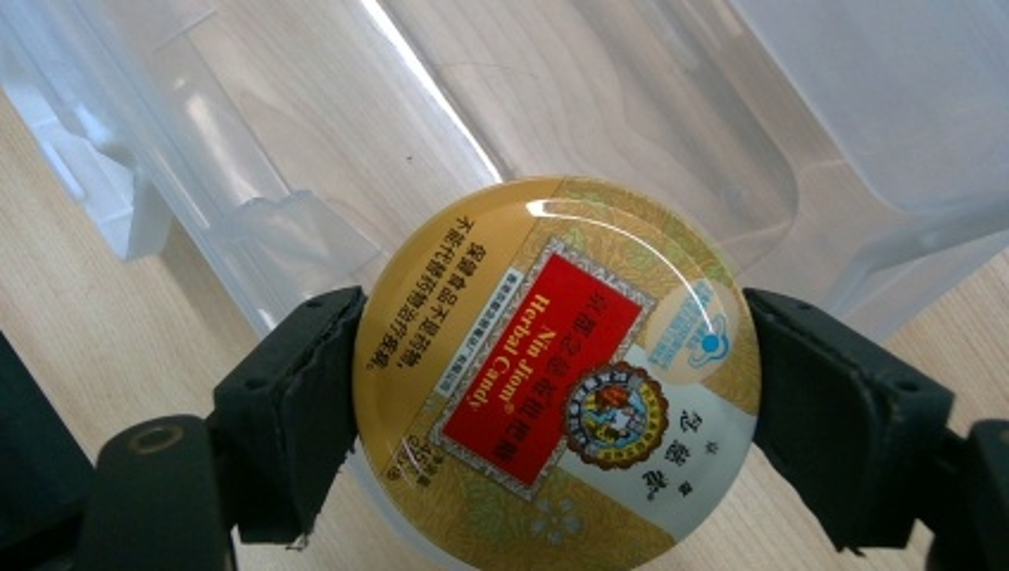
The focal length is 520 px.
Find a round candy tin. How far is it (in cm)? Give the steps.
Position in the image: (558, 367)
Edge pixels: (355, 373), (757, 373)
Size in pixels = 757 − 355 = 402 px
True size ≈ 6.4 cm
Distance from the camera = focal length × true size ÷ size in pixels = 520 × 6.4 ÷ 402 = 8.3 cm
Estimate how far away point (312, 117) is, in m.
0.209
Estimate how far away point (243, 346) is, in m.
0.202
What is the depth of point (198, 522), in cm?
4.9
